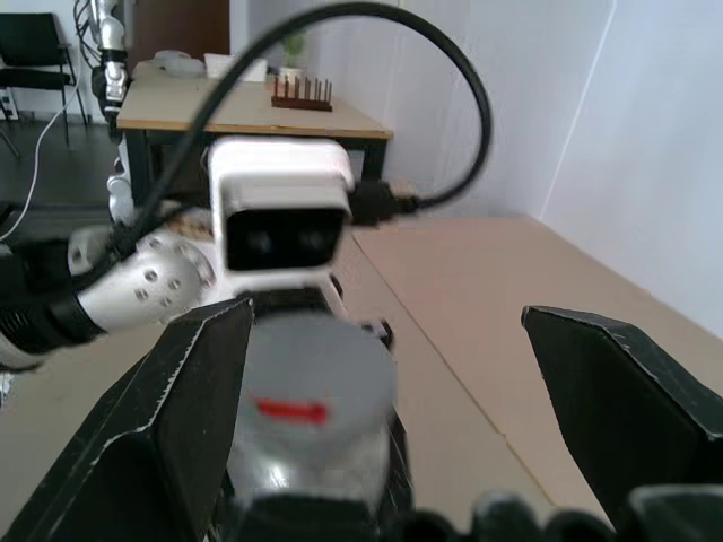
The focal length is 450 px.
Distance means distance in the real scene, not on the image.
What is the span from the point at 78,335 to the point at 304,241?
161 millimetres

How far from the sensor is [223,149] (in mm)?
147

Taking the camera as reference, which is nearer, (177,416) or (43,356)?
(177,416)

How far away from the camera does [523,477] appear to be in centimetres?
36.2

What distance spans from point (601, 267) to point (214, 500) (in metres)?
0.816

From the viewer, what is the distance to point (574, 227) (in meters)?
0.799

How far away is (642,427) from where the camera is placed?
65mm

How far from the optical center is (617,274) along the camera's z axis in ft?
2.408

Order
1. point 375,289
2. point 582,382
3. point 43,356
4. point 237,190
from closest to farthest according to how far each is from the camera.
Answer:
point 582,382, point 237,190, point 43,356, point 375,289

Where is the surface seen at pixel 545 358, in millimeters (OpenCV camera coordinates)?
(40, 18, 93)

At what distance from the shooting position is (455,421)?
1.331 feet

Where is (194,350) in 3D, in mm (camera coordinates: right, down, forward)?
(-25, 12, 69)

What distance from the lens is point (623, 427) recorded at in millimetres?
69

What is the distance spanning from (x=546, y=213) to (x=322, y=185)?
80.1 centimetres

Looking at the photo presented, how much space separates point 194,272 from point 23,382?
0.266 m

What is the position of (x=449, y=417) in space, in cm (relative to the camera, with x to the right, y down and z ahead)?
(8.6, 13.4, 40.9)

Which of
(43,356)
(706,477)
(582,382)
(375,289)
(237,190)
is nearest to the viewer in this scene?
(706,477)

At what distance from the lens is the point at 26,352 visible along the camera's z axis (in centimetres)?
24.1

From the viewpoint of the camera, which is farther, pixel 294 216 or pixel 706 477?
pixel 294 216

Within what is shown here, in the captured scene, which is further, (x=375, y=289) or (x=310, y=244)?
(x=375, y=289)

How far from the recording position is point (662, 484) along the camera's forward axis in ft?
0.205

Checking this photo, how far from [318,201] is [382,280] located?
466 mm
